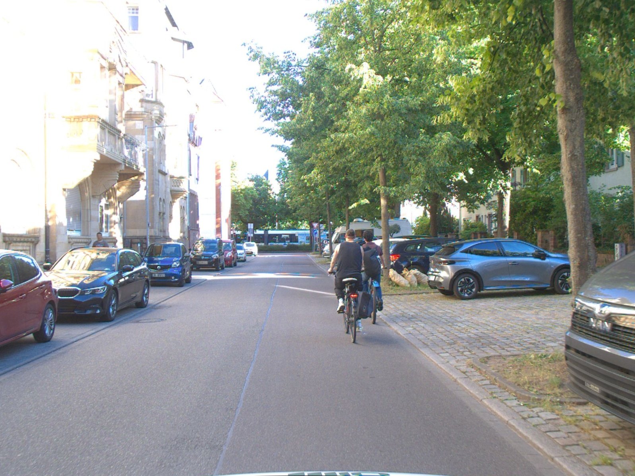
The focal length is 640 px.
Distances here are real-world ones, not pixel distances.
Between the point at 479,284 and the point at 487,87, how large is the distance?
7.61 meters

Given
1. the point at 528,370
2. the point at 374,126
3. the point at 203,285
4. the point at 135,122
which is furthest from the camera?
the point at 135,122

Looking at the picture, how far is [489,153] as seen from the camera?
105ft

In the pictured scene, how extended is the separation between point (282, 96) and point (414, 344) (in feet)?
36.7

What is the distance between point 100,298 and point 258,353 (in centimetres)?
523

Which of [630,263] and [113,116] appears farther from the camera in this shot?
[113,116]

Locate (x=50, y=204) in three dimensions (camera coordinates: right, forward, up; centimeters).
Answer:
(-830, 1974, 99)

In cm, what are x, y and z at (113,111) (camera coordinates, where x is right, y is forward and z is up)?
(-724, 2255, 427)

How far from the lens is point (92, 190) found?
23.3m

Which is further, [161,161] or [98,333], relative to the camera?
[161,161]

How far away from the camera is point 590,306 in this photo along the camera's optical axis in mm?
5070

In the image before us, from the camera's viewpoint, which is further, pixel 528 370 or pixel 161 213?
pixel 161 213

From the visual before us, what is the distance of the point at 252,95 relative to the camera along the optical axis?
19.6m

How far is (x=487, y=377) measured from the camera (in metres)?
7.47

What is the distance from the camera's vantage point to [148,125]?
114ft

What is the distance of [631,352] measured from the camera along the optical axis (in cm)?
440

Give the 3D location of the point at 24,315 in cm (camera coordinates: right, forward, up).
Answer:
(-426, 922, -107)

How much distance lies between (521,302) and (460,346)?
6100 millimetres

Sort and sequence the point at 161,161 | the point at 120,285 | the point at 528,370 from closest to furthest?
the point at 528,370 < the point at 120,285 < the point at 161,161

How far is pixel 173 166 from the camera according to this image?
39.5 meters

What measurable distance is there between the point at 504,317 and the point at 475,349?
3.35m

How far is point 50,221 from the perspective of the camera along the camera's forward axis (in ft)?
64.6

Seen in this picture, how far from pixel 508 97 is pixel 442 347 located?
369cm
